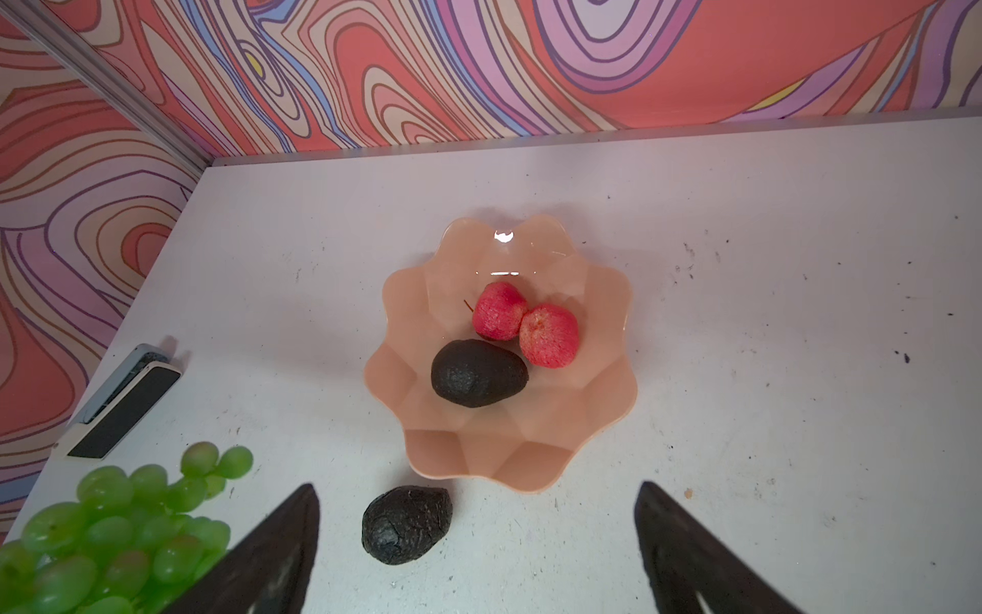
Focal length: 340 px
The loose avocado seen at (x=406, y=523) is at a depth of 28.7 centimeters.
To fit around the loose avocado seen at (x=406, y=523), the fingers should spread 7.5 centimeters.
